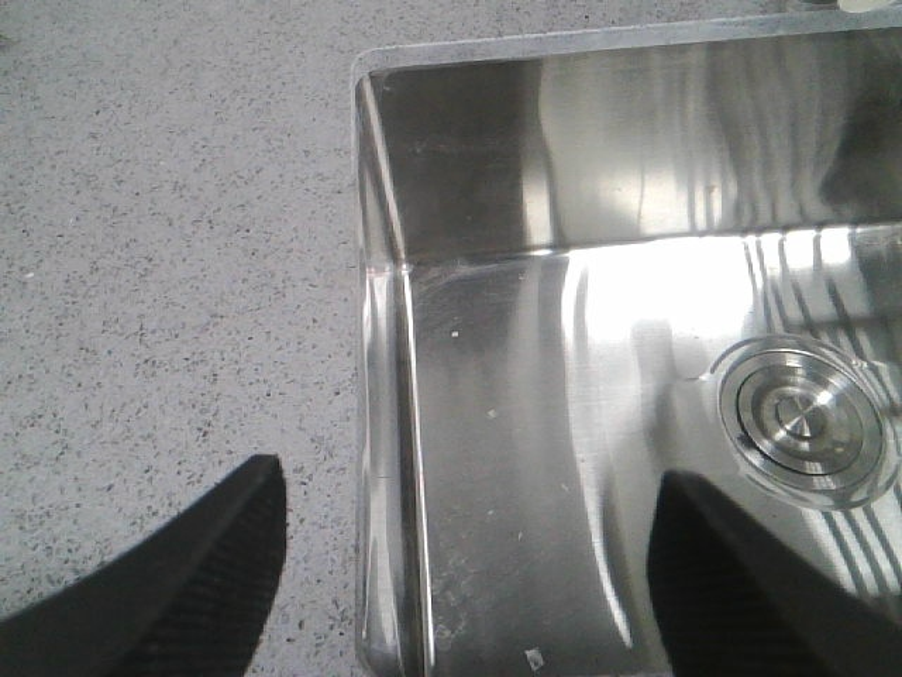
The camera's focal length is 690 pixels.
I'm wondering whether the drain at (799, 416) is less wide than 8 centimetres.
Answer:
no
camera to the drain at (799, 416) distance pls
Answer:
about 49.9 centimetres
